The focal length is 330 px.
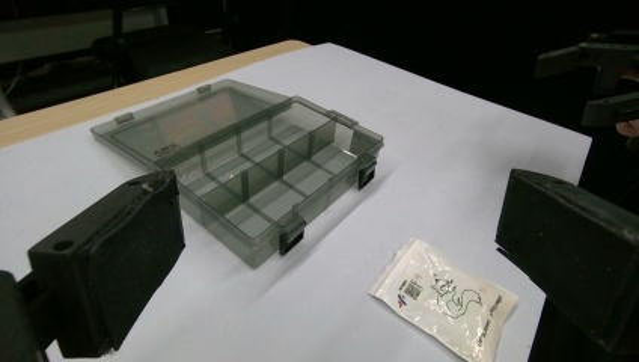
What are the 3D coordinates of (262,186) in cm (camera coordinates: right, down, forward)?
(-5.7, 0.5, 33.1)

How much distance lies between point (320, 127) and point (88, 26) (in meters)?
1.409

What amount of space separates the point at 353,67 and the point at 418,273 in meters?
0.442

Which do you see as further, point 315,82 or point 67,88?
point 67,88

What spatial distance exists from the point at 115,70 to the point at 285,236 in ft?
3.392

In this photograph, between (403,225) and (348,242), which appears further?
(403,225)

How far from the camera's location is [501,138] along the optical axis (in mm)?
472

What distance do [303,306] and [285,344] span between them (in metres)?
0.031

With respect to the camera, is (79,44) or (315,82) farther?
(79,44)

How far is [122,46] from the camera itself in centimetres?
91.6

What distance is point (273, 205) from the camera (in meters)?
0.320

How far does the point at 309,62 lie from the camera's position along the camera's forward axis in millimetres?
603

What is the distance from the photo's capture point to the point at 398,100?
0.527 m

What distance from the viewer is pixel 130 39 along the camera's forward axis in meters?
1.102

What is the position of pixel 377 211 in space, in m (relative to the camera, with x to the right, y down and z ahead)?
(0.058, 0.031, 0.331)

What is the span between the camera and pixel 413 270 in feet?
0.919

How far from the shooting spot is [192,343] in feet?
0.712
